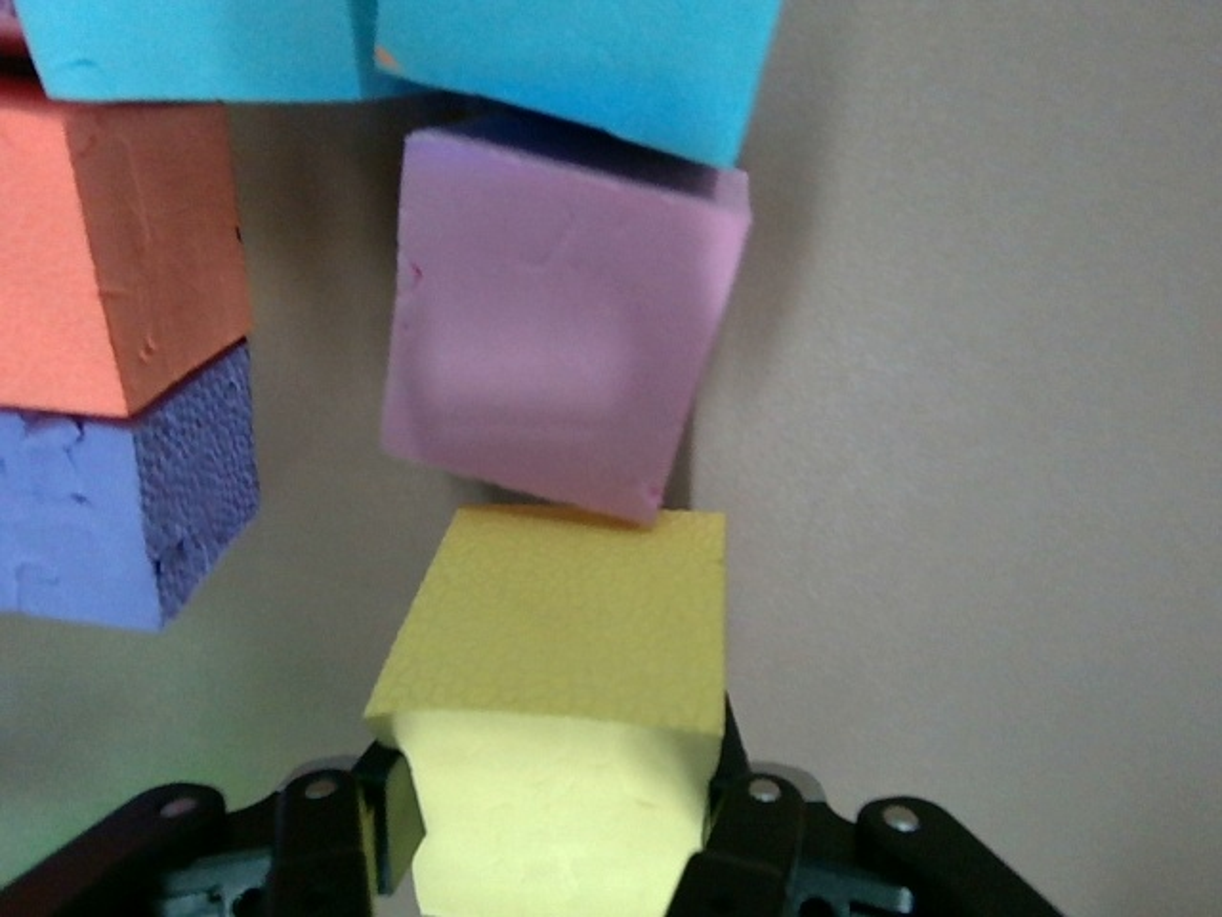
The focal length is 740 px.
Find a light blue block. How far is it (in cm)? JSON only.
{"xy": [659, 75], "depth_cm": 11.4}
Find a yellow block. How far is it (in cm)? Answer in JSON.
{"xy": [548, 696], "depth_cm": 11.8}
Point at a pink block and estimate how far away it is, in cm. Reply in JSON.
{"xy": [569, 253], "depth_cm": 12.9}
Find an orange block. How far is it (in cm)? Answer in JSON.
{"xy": [125, 295], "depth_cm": 15.1}
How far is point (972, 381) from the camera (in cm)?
18.7
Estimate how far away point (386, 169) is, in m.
0.183
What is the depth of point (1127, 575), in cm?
20.7
